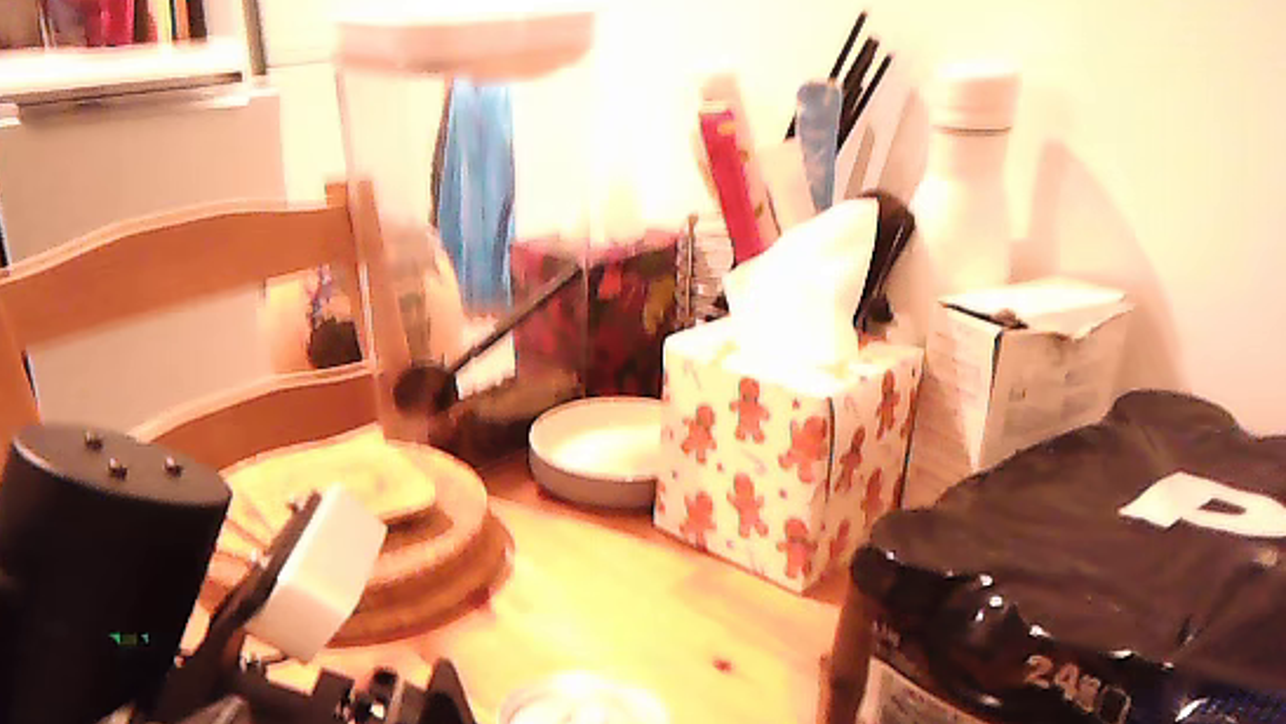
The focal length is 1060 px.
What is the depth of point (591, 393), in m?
0.789
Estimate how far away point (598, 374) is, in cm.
78.5
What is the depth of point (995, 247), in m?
0.599
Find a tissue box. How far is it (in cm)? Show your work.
Location: (781, 466)
Opposite edges: (662, 440), (902, 475)
Span in the image = √((902 - 662)² + (475 - 440)²) = 243 px
Actual span ≈ 13.8 cm
Depth = focal length · actual span / span in the image = 1060 · 13.8 / 243 = 60.2 cm
